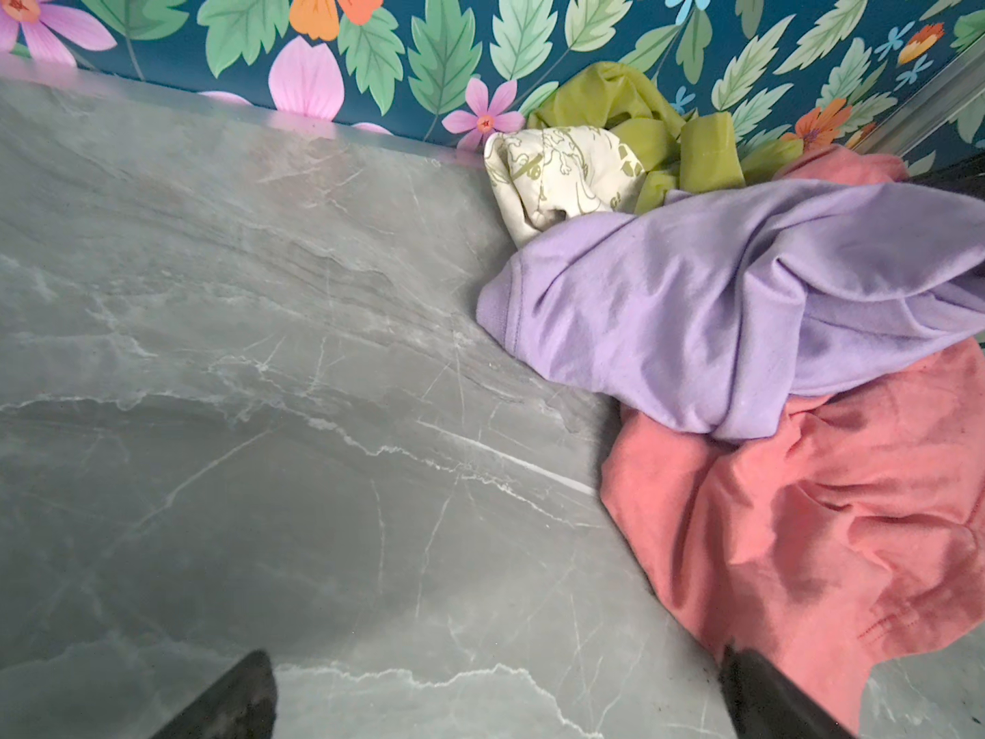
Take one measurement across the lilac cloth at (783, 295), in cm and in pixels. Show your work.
Actual span: about 12.0 cm
Edge pixels: (764, 184), (801, 396)
Apparent span = sqrt((801 - 764)^2 + (396 - 184)^2) = 215 px
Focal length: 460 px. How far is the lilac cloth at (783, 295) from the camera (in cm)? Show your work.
Depth = focal length * actual span / apparent span = 460 * 12.0 / 215 = 25.7 cm
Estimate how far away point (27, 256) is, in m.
0.174
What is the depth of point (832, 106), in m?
0.455
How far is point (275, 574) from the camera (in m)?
0.168
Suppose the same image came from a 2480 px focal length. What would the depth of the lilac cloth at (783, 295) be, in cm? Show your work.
Depth = focal length * actual span / apparent span = 2480 * 12.0 / 215 = 138.4 cm
